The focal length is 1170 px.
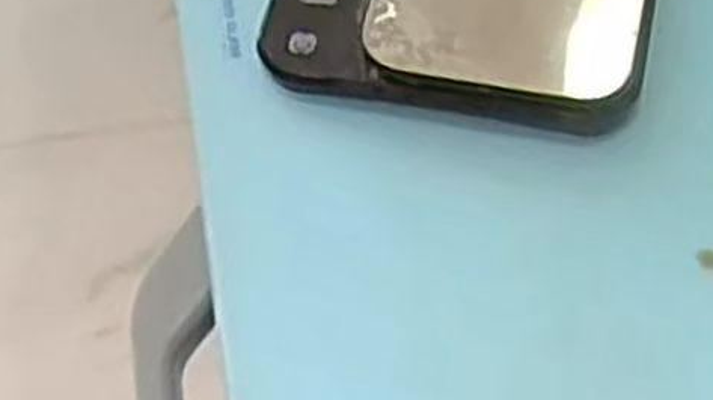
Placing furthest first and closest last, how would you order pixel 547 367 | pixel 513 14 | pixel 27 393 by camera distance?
1. pixel 27 393
2. pixel 513 14
3. pixel 547 367

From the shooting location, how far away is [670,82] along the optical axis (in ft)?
1.935

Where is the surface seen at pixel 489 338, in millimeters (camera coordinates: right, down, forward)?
(62, 64, 541)

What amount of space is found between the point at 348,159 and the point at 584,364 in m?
0.154

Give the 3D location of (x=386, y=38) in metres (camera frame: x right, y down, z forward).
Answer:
(0.015, -0.078, 0.580)

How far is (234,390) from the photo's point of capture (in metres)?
0.533

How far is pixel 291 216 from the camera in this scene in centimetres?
56.8

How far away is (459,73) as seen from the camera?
575 mm

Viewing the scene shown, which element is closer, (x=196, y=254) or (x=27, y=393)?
(x=196, y=254)

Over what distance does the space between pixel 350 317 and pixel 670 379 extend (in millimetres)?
150

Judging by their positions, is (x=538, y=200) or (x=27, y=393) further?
(x=27, y=393)

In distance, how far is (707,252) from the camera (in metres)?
0.542

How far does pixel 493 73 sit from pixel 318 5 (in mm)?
101

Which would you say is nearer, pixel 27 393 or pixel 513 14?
pixel 513 14

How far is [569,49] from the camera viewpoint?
579 mm

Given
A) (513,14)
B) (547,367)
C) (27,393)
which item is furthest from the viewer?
(27,393)

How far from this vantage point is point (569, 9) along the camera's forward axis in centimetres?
58.8

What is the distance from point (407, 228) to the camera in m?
0.567

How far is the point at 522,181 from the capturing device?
577 millimetres

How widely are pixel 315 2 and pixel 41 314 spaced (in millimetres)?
884

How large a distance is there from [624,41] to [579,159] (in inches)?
2.45

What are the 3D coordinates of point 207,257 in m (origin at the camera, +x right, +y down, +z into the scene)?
(-0.071, 0.028, 0.574)

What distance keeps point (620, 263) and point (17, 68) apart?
1295 mm
